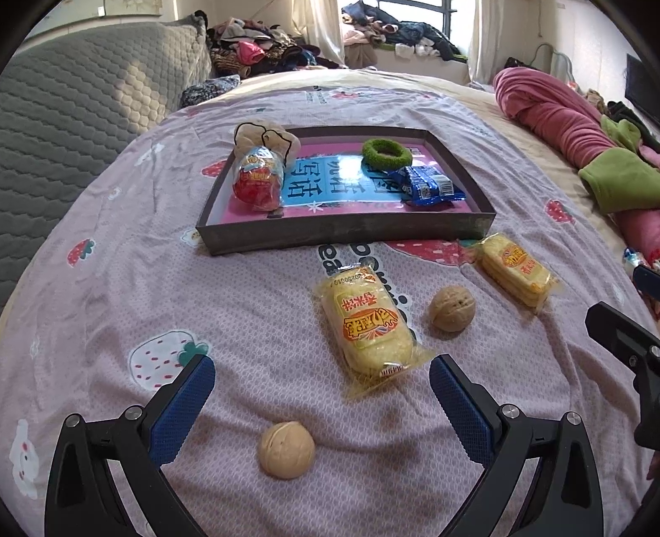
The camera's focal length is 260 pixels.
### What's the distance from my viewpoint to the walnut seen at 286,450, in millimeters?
About 111 millimeters

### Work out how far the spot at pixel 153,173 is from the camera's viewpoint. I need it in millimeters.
About 368 millimeters

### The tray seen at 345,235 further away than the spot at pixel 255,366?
Yes

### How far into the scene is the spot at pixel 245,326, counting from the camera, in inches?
About 7.2 inches

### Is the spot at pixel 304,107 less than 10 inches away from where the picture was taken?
No

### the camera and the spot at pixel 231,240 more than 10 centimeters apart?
Yes

